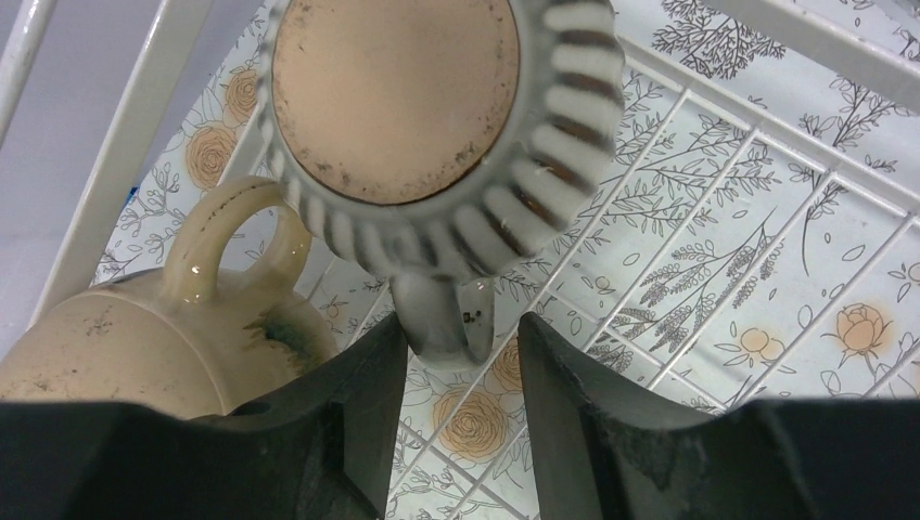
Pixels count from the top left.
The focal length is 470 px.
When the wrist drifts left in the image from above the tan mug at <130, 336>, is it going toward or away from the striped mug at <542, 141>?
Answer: Away from
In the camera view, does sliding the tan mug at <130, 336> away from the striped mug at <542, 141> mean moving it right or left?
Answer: Left
